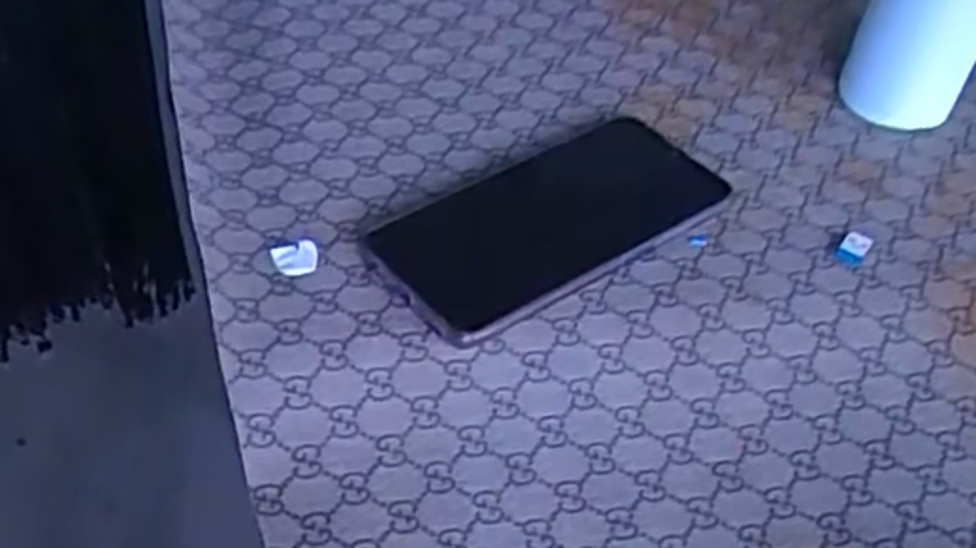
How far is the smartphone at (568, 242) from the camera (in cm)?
46.9
